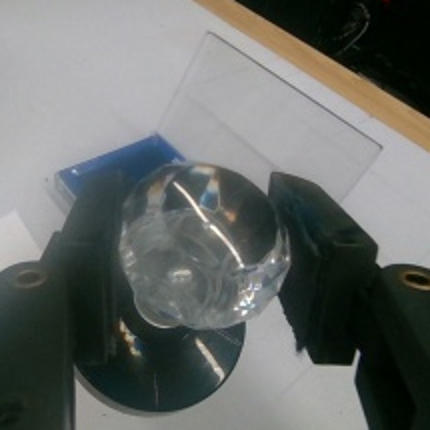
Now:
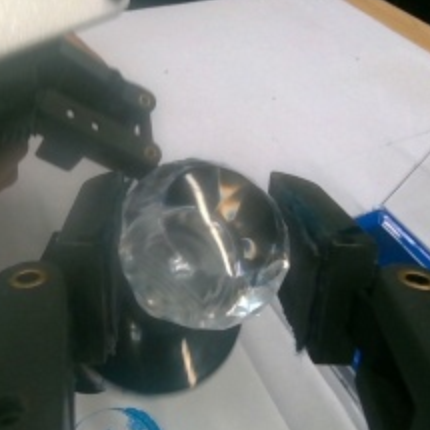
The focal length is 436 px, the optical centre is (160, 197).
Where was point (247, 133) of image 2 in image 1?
[58, 88]
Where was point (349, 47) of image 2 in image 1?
[156, 16]
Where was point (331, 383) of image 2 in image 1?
hidden
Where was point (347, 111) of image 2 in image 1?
[147, 67]
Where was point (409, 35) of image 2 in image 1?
[213, 7]
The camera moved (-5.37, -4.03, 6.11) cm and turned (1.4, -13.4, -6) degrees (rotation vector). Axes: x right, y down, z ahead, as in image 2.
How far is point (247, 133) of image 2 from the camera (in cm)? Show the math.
In image 1: (58, 88)
Lens distortion: small
Without the rotation = (58, 88) rotated by (-1.4, 13.4, 6) degrees = (173, 97)
Parallax in x = 173 - 247 = -74 px
Pixels from centre = 173 - 160 = 13 px
Depth = (focal length * move right - pixels from centre * move ahead) / parallax = (436 * (-5.37) - 13 * 6.11) / (-74) = (-2341.32 - 79.43) / (-74) = -2420.75 / (-74) = 32.7 cm
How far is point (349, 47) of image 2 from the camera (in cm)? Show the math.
In image 1: (156, 16)
Lens distortion: small
Without the rotation = (156, 16) rotated by (-1.4, 13.4, 6) degrees = (278, 29)
Parallax in x = 278 - 349 = -71 px
Pixels from centre = 278 - 160 = 118 px
Depth = (focal length * move right - pixels from centre * move ahead) / parallax = (436 * (-5.37) - 118 * 6.11) / (-71) = (-2341.32 - 720.98) / (-71) = -3062.3 / (-71) = 43.1 cm
